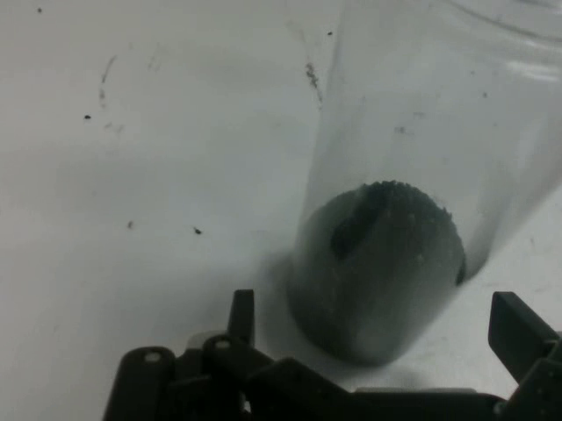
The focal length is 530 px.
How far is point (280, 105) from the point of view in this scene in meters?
0.303

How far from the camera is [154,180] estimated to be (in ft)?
0.880

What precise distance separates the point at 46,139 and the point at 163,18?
4.48 inches

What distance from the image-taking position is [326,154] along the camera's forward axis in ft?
0.925

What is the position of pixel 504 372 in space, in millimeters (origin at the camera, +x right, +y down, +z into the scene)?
(94, 69, 227)

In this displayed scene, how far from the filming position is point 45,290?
0.760ft

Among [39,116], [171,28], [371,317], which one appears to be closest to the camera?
[371,317]

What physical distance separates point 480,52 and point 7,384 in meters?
0.311

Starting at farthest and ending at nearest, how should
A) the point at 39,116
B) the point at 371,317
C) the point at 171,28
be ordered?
the point at 171,28 > the point at 39,116 > the point at 371,317

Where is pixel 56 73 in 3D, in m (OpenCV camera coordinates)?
(-0.127, -0.078, 0.304)

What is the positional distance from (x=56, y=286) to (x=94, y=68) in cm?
13.7

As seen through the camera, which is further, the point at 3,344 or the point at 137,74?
the point at 137,74

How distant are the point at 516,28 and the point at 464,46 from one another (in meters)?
0.049

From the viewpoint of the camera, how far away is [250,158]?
11.04 inches

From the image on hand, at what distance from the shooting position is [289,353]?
22.4 centimetres

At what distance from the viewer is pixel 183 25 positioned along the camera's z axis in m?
0.335

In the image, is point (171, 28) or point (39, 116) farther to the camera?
point (171, 28)

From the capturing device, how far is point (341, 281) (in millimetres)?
184

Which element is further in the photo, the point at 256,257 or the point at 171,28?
the point at 171,28

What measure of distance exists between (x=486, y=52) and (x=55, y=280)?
279mm

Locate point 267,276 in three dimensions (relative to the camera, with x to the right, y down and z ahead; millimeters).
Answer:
(-6, 30, 243)

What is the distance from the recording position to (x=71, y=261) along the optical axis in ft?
0.788

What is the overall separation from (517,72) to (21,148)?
0.286 meters
